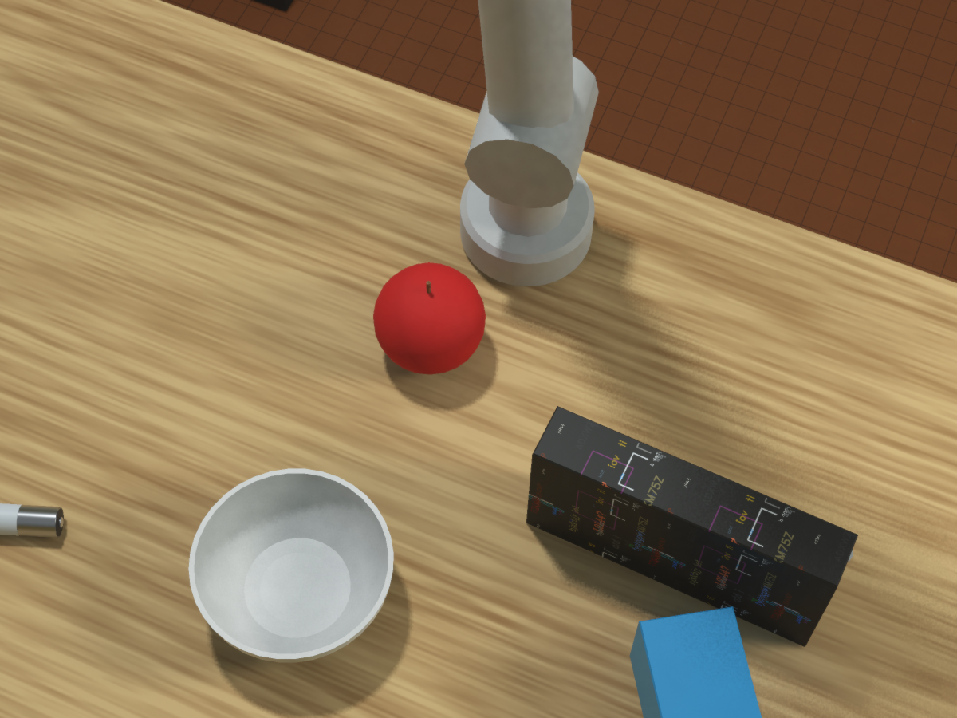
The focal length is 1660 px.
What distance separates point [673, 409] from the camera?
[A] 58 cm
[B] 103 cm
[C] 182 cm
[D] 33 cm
[B] 103 cm
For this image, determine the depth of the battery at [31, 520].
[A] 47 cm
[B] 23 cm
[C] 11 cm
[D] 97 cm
[D] 97 cm
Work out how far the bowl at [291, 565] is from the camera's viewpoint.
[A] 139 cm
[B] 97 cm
[B] 97 cm
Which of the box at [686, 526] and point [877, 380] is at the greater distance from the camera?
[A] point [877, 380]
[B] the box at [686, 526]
[A] point [877, 380]
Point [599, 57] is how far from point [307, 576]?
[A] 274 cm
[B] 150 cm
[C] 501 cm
[B] 150 cm
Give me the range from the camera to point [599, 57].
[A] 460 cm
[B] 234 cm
[B] 234 cm
